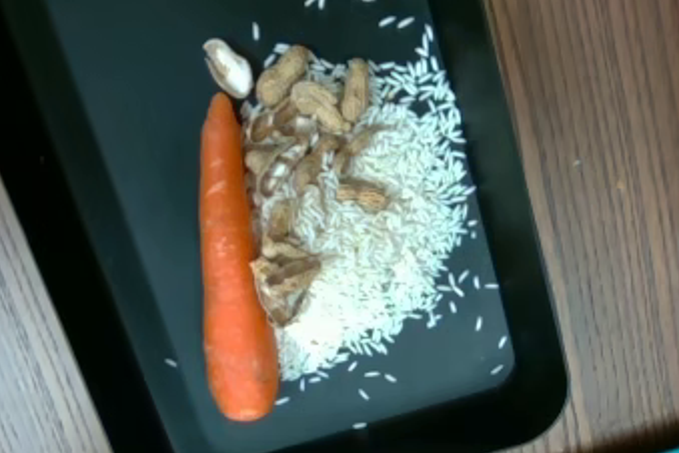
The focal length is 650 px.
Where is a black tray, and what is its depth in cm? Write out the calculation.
Position in the image: (75, 37)
Edge pixels: (35, 255), (509, 127)
Apparent span = sqrt((509 - 35)**2 + (255 - 127)**2) = 491 px
True span ~ 19.2 cm
Depth = focal length * true span / apparent span = 650 * 19.2 / 491 = 25.4 cm
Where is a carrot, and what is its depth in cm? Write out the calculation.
Position in the image: (239, 343)
Edge pixels: (213, 100), (248, 420)
Apparent span = sqrt((248 - 213)**2 + (420 - 100)**2) = 322 px
True span ~ 13.2 cm
Depth = focal length * true span / apparent span = 650 * 13.2 / 322 = 26.6 cm
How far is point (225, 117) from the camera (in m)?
0.263
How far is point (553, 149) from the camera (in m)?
0.278
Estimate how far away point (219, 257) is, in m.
0.264
